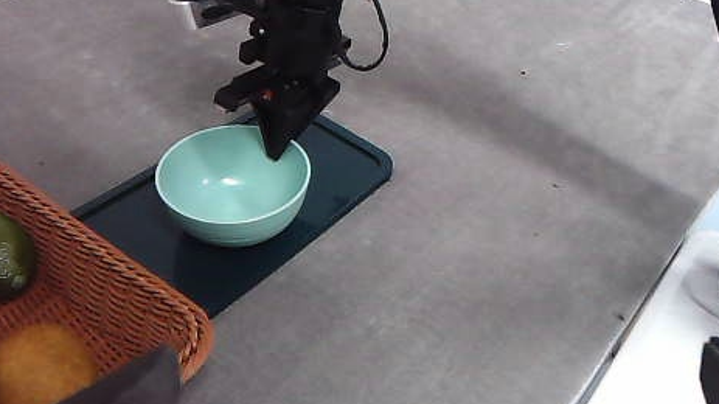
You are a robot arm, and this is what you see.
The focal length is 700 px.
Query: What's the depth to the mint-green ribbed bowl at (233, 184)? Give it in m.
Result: The camera is 0.627m from the mint-green ribbed bowl at (233, 184).
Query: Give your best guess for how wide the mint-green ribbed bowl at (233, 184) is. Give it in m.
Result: Approximately 0.121m.
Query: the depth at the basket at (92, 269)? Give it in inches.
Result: 19.6in from the camera.
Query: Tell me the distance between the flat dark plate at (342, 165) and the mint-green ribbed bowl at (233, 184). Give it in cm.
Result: Roughly 10.5cm in a straight line.
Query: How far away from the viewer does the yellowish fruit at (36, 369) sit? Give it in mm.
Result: It's roughly 429mm from the lens.
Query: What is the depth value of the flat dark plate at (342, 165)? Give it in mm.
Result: 681mm, roughly.
